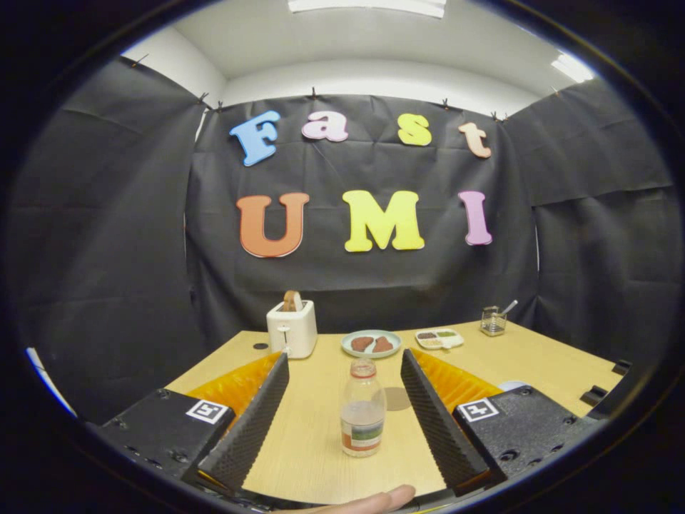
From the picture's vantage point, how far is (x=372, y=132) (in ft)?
3.246

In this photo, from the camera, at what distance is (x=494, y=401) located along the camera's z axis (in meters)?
0.059

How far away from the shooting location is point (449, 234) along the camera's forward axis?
0.952 meters

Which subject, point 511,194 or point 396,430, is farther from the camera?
point 511,194

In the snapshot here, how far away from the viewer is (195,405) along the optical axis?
0.060 metres

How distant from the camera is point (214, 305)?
0.910m

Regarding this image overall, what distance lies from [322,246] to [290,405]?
0.681 m

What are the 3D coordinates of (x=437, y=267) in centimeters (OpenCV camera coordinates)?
(40.3, 4.7, 93.3)

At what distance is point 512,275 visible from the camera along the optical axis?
95.6cm

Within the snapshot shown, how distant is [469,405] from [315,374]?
1.836 ft

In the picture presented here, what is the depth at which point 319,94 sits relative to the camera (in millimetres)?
996

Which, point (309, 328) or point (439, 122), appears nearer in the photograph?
point (309, 328)

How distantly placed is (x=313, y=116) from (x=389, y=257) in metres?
0.893

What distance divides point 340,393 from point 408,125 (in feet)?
4.322

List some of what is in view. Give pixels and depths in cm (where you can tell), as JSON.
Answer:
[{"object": "white toaster", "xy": [292, 328], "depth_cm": 62.4}, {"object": "clear plastic bottle", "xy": [363, 408]}, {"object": "clear glass", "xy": [493, 320]}, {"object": "wooden table", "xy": [308, 442]}, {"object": "plate", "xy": [371, 343], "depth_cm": 70.8}, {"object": "round brown coaster", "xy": [397, 398], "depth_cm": 38.4}]

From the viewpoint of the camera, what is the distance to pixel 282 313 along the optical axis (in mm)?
654

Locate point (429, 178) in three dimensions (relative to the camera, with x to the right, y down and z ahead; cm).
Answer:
(40.4, -42.8, 98.8)
